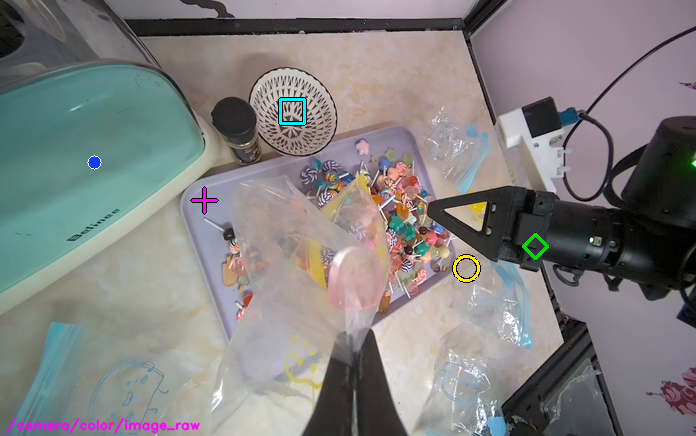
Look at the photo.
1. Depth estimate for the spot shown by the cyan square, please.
About 363 mm
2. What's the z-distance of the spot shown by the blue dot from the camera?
About 176 mm
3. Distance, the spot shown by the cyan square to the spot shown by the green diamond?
About 333 mm
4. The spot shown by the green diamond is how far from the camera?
About 207 mm
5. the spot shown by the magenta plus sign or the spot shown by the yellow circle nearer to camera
The spot shown by the magenta plus sign
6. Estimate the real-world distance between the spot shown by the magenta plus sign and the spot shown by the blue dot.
About 141 mm
